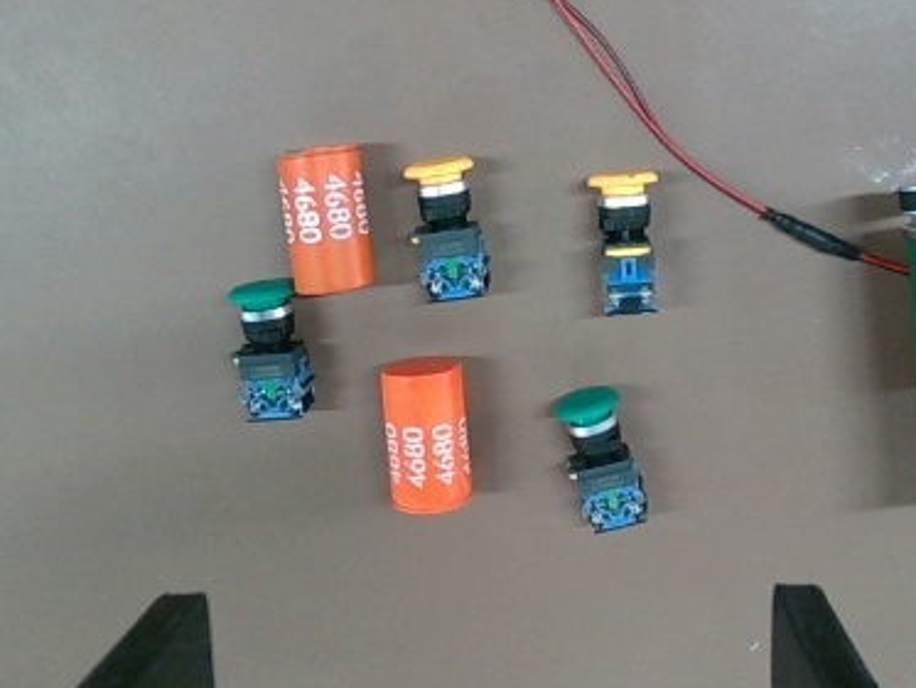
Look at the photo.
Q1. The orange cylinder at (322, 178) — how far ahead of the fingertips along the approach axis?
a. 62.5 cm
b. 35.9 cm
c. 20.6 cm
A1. b.

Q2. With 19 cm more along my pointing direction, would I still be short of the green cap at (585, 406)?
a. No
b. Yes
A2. b.

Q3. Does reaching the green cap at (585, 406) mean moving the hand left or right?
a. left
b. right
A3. b.

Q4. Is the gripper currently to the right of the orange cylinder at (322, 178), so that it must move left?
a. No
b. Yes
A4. b.

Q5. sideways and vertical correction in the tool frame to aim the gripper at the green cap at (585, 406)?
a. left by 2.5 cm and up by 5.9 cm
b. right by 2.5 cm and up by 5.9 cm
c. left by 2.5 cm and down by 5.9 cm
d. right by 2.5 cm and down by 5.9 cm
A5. d.

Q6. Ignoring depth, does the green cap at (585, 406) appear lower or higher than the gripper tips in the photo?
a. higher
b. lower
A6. a.

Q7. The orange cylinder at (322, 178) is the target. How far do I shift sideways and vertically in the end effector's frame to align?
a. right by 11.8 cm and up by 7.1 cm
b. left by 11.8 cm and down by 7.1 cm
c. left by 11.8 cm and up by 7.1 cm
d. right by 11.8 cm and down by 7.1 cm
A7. c.

